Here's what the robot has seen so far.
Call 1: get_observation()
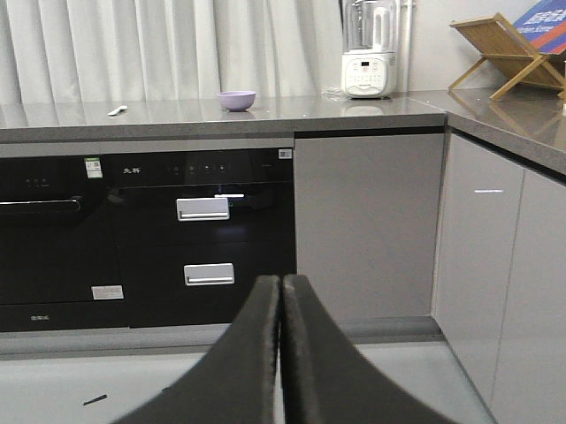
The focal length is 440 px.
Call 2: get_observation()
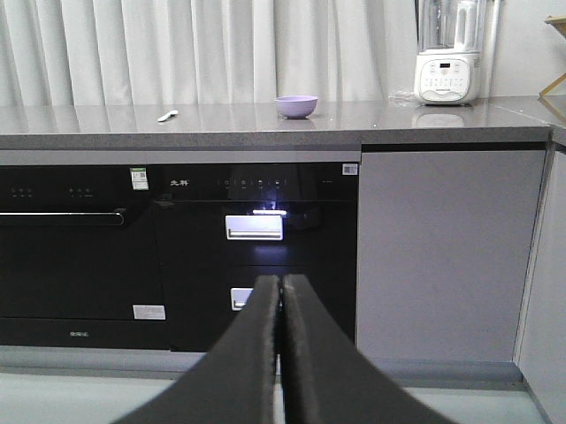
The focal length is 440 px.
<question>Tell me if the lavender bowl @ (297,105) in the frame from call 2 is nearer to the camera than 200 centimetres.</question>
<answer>yes</answer>
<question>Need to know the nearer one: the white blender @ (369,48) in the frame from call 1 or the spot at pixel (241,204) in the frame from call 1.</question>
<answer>the spot at pixel (241,204) in the frame from call 1</answer>
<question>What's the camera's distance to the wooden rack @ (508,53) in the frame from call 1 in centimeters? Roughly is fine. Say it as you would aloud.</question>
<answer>one hundred fifty-six centimetres</answer>
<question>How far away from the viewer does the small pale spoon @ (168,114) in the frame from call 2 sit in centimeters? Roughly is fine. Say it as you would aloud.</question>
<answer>one hundred forty-two centimetres</answer>
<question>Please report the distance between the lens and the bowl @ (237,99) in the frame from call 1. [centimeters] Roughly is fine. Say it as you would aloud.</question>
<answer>one hundred forty-two centimetres</answer>
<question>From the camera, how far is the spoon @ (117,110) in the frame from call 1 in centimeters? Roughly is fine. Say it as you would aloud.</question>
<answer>one hundred fifty-four centimetres</answer>
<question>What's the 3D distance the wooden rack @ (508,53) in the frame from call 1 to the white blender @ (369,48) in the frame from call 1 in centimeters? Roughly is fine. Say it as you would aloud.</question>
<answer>forty-nine centimetres</answer>
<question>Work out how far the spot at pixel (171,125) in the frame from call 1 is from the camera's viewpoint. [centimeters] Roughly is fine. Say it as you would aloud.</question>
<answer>one hundred twenty-nine centimetres</answer>
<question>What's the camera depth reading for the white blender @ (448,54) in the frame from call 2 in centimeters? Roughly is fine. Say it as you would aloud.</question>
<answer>one hundred thirty-seven centimetres</answer>
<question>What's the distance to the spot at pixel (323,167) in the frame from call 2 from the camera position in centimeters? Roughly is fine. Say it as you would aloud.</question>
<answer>one hundred seventeen centimetres</answer>
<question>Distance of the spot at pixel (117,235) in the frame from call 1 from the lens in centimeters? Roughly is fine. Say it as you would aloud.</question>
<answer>one hundred forty-one centimetres</answer>
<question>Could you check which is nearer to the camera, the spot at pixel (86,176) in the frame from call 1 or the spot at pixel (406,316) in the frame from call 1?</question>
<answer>the spot at pixel (86,176) in the frame from call 1</answer>
